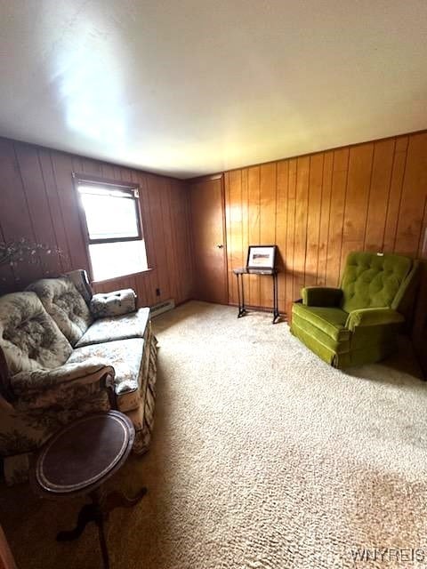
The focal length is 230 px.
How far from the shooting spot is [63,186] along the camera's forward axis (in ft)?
7.97

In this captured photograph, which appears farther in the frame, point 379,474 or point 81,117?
point 81,117

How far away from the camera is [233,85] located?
4.71 feet

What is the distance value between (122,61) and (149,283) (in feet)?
8.63

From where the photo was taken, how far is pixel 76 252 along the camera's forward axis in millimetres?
2592

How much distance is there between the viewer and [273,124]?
204 cm

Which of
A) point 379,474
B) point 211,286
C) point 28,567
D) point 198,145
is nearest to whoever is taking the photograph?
point 28,567

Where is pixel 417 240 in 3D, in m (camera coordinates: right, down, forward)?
(2.19, -0.47, 2.50)

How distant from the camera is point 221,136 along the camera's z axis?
2.23 metres

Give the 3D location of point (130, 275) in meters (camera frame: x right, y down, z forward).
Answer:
(-1.14, -0.13, 3.20)

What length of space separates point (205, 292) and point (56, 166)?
279cm

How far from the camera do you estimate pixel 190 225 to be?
13.6ft

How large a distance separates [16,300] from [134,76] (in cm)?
160

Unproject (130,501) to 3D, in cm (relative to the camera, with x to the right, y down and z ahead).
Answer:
(-40, 105, 113)

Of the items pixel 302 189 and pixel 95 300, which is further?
pixel 302 189

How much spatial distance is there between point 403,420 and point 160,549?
163 centimetres

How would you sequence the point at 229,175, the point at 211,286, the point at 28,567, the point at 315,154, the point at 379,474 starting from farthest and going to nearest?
the point at 211,286 > the point at 229,175 > the point at 315,154 > the point at 379,474 > the point at 28,567

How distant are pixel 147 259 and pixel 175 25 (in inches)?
106

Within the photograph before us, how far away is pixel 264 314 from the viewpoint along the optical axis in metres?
3.60

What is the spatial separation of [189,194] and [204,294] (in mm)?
1796

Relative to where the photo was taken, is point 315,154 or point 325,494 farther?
point 315,154

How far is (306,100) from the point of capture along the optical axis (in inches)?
65.6

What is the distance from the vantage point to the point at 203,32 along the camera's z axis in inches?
40.9
